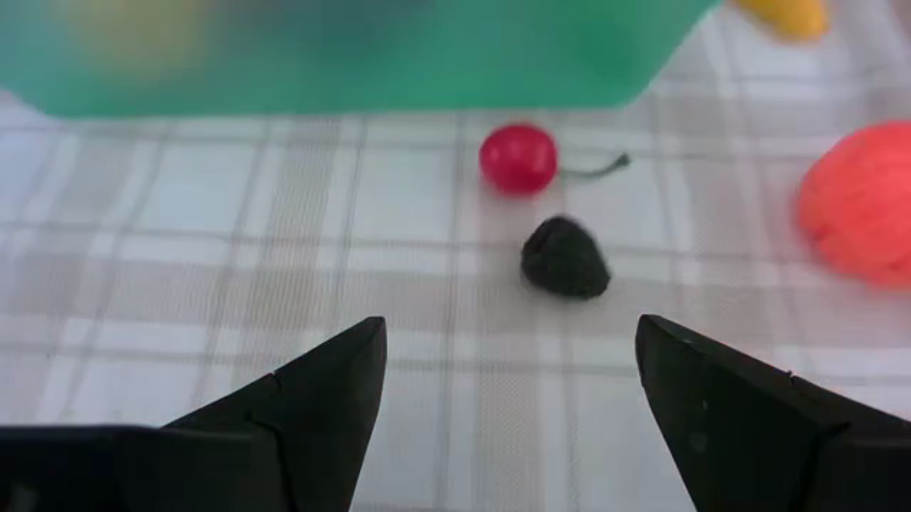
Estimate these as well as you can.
Question: Quick one: lateral offset from the jaws to the shallow translucent teal plastic container at (x=103, y=57)? A rough figure will do.
Answer: About 5 inches to the left, I think.

Question: Do we move right or left to line up with the orange round toy fruit at (x=856, y=189)?
Answer: I'm going with right.

Question: Please tell me if, in the camera image, the end effector must shift up or down to be aimed at the orange round toy fruit at (x=856, y=189).
Answer: Camera frame says up.

